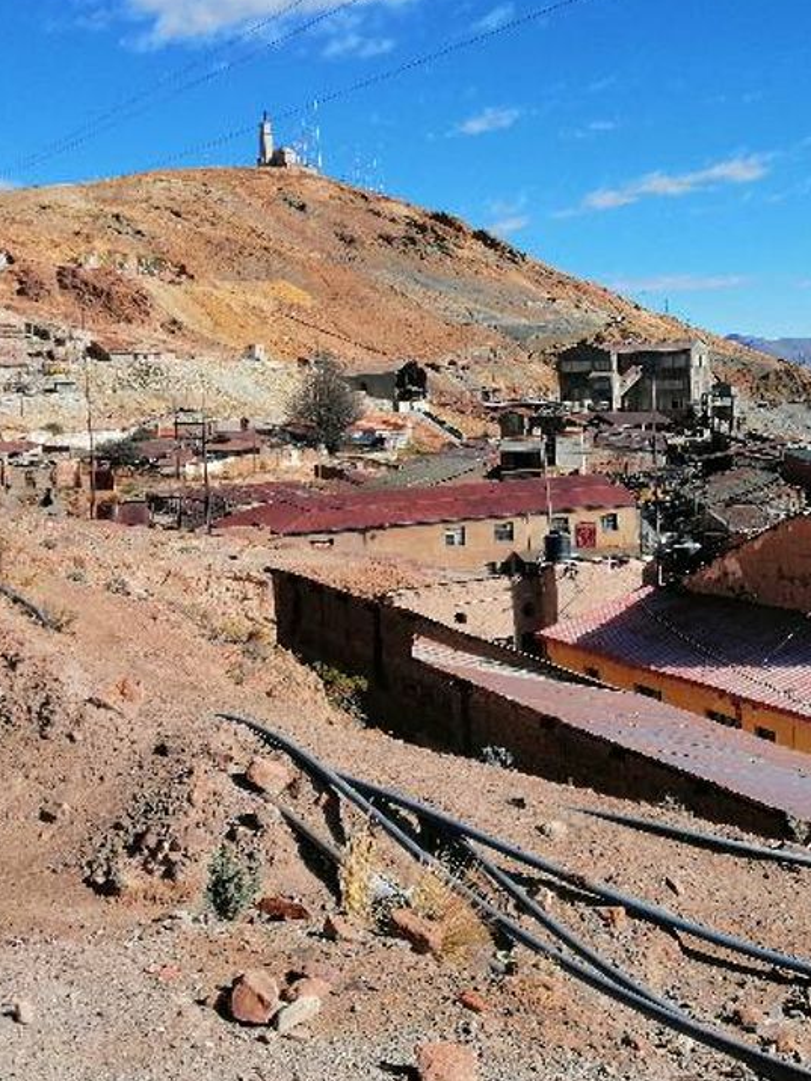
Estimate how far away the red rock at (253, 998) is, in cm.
610.5
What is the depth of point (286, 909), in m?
7.309
